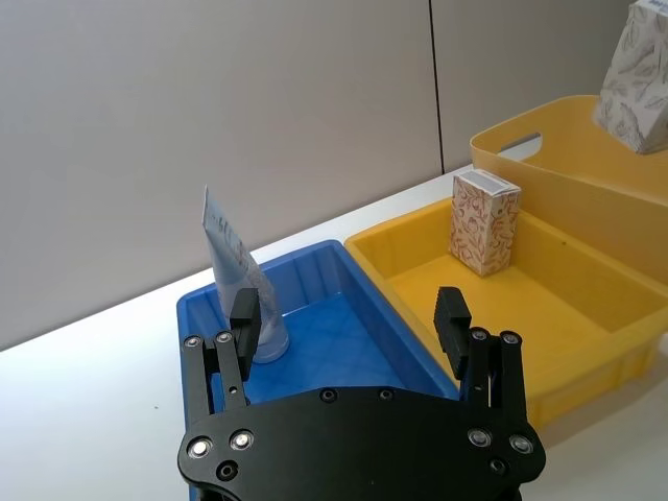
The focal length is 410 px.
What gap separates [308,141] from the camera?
1.858ft

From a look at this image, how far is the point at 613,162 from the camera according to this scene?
52.0 cm

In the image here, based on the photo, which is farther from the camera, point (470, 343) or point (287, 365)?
point (287, 365)

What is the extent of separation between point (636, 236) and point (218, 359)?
33.9 cm

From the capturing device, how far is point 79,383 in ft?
1.504

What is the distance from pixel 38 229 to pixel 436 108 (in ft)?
1.836

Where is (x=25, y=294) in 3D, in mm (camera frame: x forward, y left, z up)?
(513, 389, -50)

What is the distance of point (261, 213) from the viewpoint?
1.937 ft

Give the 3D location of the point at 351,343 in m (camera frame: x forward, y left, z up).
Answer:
(0.411, -0.017, -0.089)

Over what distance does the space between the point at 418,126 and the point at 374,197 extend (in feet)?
0.414

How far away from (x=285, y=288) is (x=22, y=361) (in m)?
0.362

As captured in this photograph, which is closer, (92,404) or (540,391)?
(540,391)

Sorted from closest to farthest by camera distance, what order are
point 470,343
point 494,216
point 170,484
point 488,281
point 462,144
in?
point 470,343 → point 170,484 → point 494,216 → point 488,281 → point 462,144

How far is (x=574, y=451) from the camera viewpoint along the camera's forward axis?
0.287m

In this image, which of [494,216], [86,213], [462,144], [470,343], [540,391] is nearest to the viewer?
[470,343]

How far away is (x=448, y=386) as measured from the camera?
0.902 ft

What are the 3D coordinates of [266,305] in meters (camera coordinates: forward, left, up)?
(0.381, 0.062, -0.046)

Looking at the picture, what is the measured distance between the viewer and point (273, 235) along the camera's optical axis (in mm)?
617

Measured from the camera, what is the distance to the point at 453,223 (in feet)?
1.539

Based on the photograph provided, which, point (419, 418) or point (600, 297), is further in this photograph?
point (600, 297)

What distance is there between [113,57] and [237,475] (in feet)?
1.559

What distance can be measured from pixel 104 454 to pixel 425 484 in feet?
1.246

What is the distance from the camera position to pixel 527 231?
411mm
